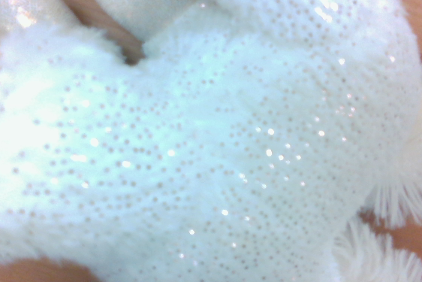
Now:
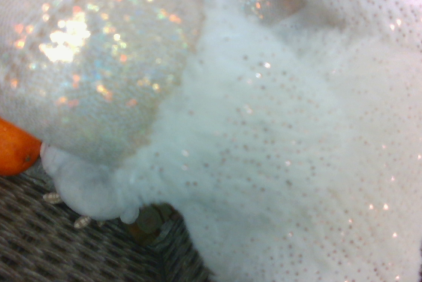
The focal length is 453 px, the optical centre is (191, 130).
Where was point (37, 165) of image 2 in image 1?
out of view
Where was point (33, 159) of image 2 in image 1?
out of view
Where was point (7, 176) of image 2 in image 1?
out of view
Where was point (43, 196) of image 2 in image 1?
out of view
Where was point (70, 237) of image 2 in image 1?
out of view
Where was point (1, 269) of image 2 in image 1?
out of view
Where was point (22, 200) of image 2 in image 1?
out of view
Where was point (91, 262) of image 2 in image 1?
out of view
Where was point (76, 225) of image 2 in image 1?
out of view
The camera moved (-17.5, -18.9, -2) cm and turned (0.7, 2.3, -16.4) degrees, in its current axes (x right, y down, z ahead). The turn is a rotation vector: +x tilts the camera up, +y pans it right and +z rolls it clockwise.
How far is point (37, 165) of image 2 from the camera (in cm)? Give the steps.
Match in image 1: out of view, so can't triangulate
Depth by eye ≈ 60.5 cm
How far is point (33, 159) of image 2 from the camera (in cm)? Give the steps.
Match in image 1: out of view, so can't triangulate
Depth by eye ≈ 57.9 cm
